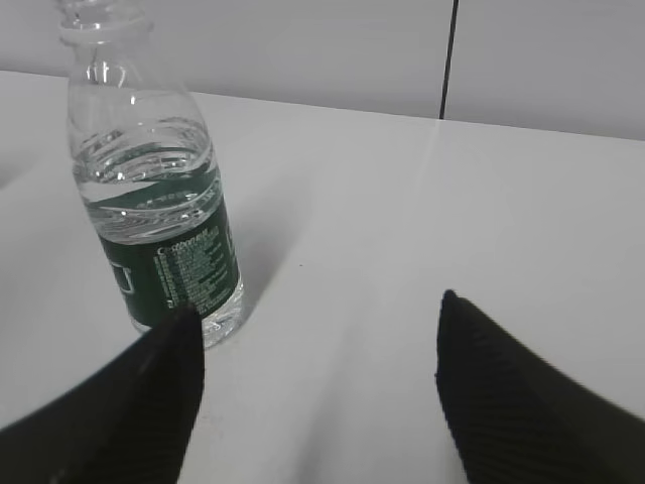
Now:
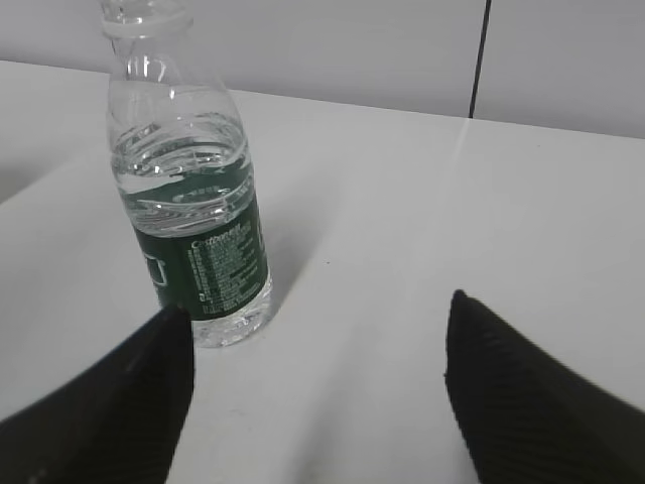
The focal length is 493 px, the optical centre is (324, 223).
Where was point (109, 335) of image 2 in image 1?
[78, 345]
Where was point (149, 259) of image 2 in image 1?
[115, 267]
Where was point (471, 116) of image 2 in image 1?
[441, 117]
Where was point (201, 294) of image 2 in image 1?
[169, 301]
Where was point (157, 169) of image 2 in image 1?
[120, 176]
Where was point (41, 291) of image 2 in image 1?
[8, 302]
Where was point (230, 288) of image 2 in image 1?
[199, 294]
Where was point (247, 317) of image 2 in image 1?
[218, 322]
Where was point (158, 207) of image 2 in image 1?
[123, 214]
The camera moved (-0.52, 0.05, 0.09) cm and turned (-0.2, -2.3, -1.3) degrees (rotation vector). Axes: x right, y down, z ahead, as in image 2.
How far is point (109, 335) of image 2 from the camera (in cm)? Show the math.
Same point in image 1: (78, 345)
Lens distortion: small
With the camera's turn undone = (78, 345) rotated by (0.2, 2.3, 1.3) degrees = (100, 336)
Parallax in x = 100 - 109 = -9 px, too small to triangulate
Depth ~ 27.8 cm
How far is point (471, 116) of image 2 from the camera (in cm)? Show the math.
Same point in image 1: (441, 117)
Lens distortion: small
With the camera's turn undone = (441, 117) rotated by (0.2, 2.3, 1.3) degrees = (465, 117)
Parallax in x = 465 - 471 = -6 px, too small to triangulate
Depth ~ 49.0 cm
